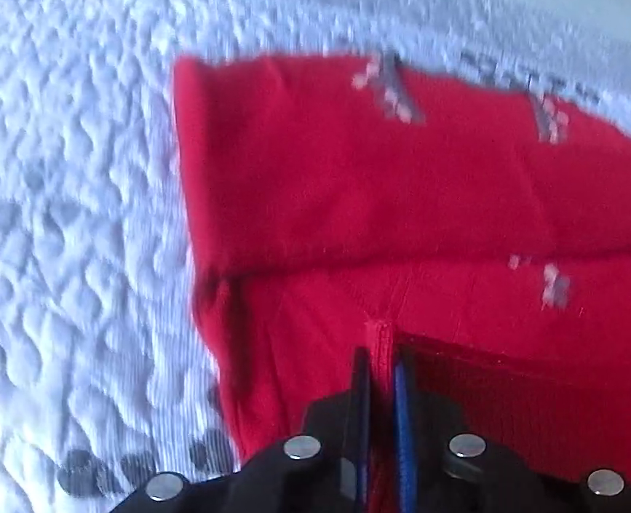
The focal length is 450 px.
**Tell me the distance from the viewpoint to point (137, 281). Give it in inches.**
8.1

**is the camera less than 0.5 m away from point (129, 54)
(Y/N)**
Y.

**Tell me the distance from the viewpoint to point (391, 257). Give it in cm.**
24.2

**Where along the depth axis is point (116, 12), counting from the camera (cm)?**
30.2

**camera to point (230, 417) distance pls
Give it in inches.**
7.1

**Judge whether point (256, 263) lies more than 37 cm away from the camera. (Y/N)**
N.

